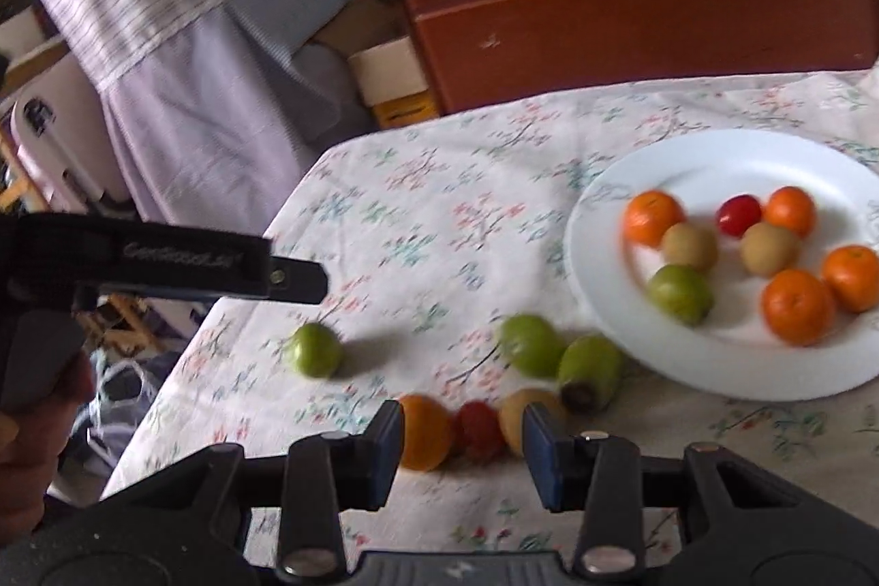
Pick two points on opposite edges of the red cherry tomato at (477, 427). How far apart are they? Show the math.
Physical size ≈ 2.6 cm
Opposite edges: (467, 402), (491, 459)
Size in the image = sqrt((491 - 467)^2 + (459 - 402)^2) = 62 px
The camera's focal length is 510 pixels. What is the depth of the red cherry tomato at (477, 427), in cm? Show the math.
Distance = focal length * physical size / size in the image = 510 * 2.6 / 62 = 21.4 cm
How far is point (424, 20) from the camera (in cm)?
38.6
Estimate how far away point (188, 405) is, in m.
0.286
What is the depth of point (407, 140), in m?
0.446
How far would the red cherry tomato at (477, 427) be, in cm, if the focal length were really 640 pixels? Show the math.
Distance = focal length * physical size / size in the image = 640 * 2.6 / 62 = 26.8 cm
